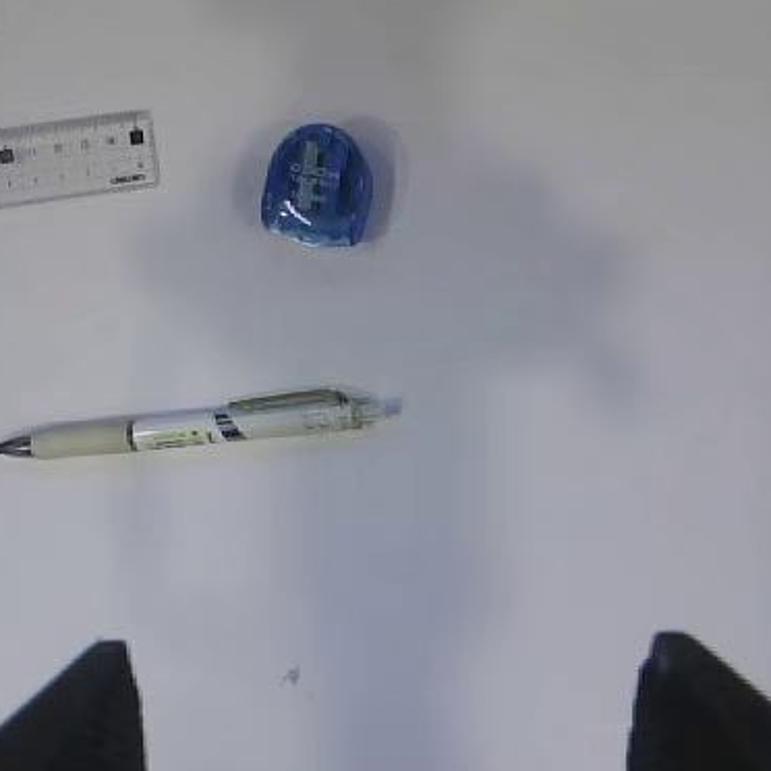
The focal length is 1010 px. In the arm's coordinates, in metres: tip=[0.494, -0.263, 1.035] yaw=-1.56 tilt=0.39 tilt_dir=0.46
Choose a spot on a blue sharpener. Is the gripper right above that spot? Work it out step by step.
Blue sharpener: at (318, 179)
Spot straight below the gripper: (485, 472)
Error right in the picture ≈ -0.059 m
Error up in the picture ≈ 0.103 m
Picture right, in the arm's axes = (cos(yaw), sin(yaw)) = (cos(-1.56), sin(-1.56)) = (0.011, -1.000)
Picture up, in the arm's axes = (-sin(yaw), cos(yaw)) = (1.000, 0.011)
Move = error right × picture right + error up × picture up = -0.059 × (0.011, -1.000) + 0.103 × (1.000, 0.011) = (0.102, 0.060) m
Target = tip + move = (0.494, -0.263) + (0.102, 0.060) = (0.596, -0.203) m
Length of the move = √(0.102² + 0.060²) = 0.118 m
Lined up (within 0.02 m)? 0.118 ≥ 0.02, so no
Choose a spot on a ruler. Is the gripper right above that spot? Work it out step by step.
Ruler: at (102, 154)
Spot straight below the gripper: (485, 472)
Error right in the picture ≈ -0.146 m
Error up in the picture ≈ 0.118 m
Picture right, in the arm's axes = (cos(yaw), sin(yaw)) = (cos(-1.56), sin(-1.56)) = (0.011, -1.000)
Picture up, in the arm's axes = (-sin(yaw), cos(yaw)) = (1.000, 0.011)
Move = error right × picture right + error up × picture up = -0.146 × (0.011, -1.000) + 0.118 × (1.000, 0.011) = (0.116, 0.147) m
Target = tip + move = (0.494, -0.263) + (0.116, 0.147) = (0.610, -0.116) m
Length of the move = √(0.116² + 0.147²) = 0.187 m
Lined up (within 0.02 m)? 0.187 ≥ 0.02, so no
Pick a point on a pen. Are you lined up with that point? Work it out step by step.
Pen: at (318, 409)
Spot straight below the gripper: (485, 472)
Error right in the picture ≈ -0.060 m
Error up in the picture ≈ 0.022 m
Picture right, in the arm's axes = (cos(yaw), sin(yaw)) = (cos(-1.56), sin(-1.56)) = (0.011, -1.000)
Picture up, in the arm's axes = (-sin(yaw), cos(yaw)) = (1.000, 0.011)
Move = error right × picture right + error up × picture up = -0.060 × (0.011, -1.000) + 0.022 × (1.000, 0.011) = (0.021, 0.060) m
Target = tip + move = (0.494, -0.263) + (0.021, 0.060) = (0.515, -0.203) m
Length of the move = √(0.021² + 0.060²) = 0.064 m
Lined up (within 0.02 m)? 0.064 ≥ 0.02, so no
